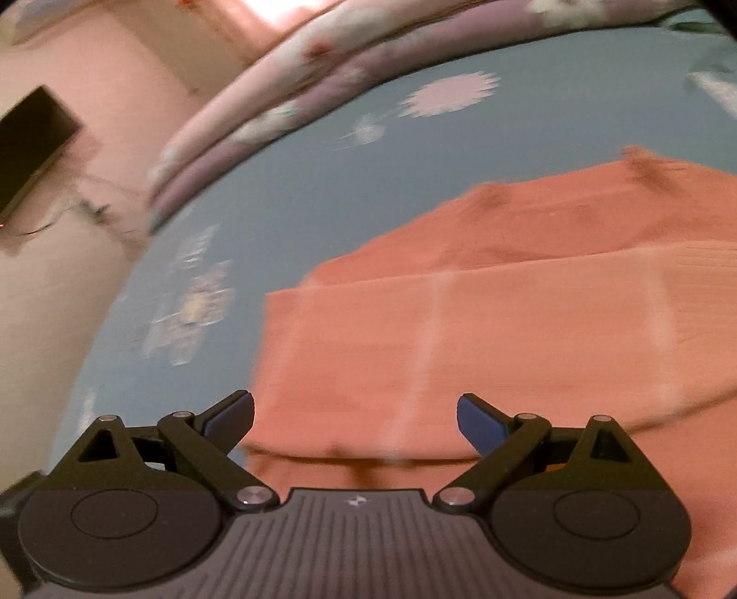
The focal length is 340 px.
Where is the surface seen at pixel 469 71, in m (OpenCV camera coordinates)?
(0.181, -0.399, 0.431)

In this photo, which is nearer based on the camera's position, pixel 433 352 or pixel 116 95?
pixel 433 352

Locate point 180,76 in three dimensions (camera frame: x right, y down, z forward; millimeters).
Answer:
(-1223, -1666, 1707)

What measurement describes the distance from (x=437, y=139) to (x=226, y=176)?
67.8 centimetres

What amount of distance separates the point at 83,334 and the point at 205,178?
101.5 cm

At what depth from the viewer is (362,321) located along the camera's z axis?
0.259m

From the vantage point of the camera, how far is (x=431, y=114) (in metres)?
0.399

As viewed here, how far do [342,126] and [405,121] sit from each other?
172mm

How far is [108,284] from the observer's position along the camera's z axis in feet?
4.426

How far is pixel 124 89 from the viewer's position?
1.377m

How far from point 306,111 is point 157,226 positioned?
760 millimetres

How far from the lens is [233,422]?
110 millimetres

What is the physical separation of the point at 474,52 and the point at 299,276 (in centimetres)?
53.7

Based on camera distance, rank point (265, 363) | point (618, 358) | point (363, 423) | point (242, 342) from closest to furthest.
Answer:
point (618, 358)
point (363, 423)
point (265, 363)
point (242, 342)

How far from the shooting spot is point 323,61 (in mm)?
573

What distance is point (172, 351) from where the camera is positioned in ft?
1.473

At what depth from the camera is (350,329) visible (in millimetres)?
260

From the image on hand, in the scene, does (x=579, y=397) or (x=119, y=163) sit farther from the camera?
(x=119, y=163)

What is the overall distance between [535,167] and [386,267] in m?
0.162

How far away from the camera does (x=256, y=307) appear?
1.219ft

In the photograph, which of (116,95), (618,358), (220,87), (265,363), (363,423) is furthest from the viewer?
(220,87)

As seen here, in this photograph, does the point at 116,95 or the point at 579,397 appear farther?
the point at 116,95

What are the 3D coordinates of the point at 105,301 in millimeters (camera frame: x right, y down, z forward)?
(-1210, -80, 1333)
